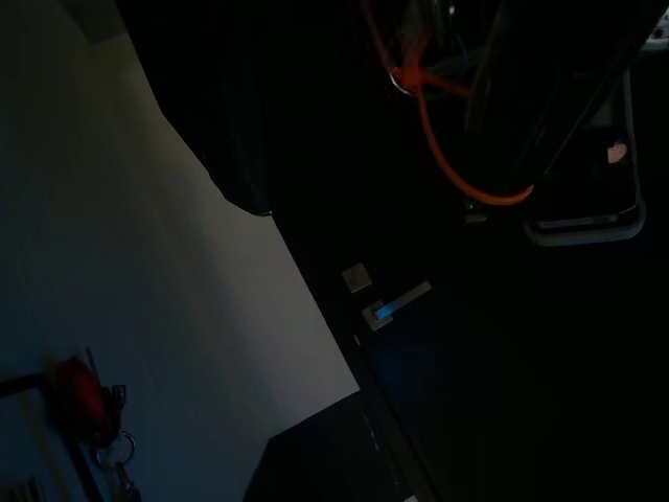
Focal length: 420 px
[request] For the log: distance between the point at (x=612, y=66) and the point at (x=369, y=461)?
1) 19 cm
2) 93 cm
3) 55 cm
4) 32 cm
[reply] 2) 93 cm
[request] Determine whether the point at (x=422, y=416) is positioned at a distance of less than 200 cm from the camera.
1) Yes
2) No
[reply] 1) Yes
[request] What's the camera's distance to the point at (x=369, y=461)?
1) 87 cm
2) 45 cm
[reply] 1) 87 cm
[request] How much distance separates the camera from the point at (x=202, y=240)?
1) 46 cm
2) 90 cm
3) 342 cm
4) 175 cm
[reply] 2) 90 cm
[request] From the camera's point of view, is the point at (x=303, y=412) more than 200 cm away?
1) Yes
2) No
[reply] 2) No
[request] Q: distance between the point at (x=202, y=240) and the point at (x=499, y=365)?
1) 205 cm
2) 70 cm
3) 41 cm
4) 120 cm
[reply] 2) 70 cm
